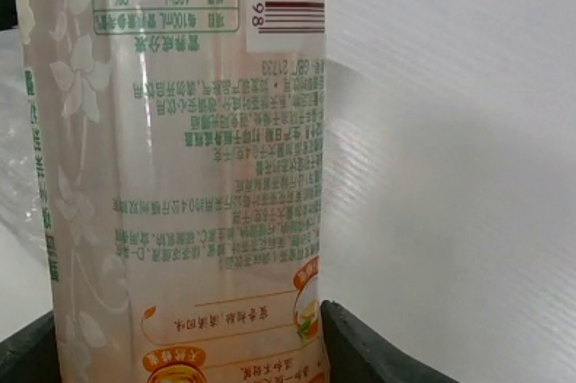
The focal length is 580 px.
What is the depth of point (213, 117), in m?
0.096
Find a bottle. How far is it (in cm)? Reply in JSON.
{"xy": [172, 5], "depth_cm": 8.9}
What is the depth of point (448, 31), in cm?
26.5
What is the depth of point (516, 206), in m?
0.244
